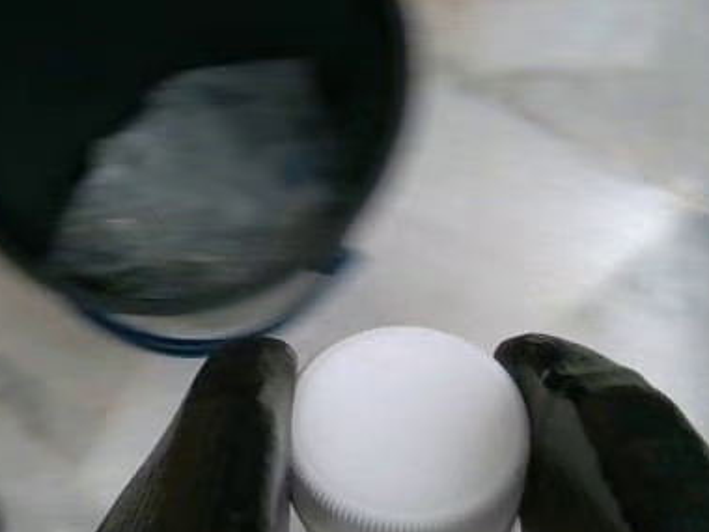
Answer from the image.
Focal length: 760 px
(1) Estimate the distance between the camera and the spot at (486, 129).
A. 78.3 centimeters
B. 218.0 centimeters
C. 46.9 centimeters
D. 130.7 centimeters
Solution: A
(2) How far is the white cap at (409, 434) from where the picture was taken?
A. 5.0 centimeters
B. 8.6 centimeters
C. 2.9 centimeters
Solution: B
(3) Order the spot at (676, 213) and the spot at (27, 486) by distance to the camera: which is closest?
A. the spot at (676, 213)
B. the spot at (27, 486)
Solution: B
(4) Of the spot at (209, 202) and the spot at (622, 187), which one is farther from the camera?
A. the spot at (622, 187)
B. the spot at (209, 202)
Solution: A
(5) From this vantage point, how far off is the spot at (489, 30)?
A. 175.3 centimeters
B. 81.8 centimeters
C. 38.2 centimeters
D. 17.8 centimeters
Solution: B
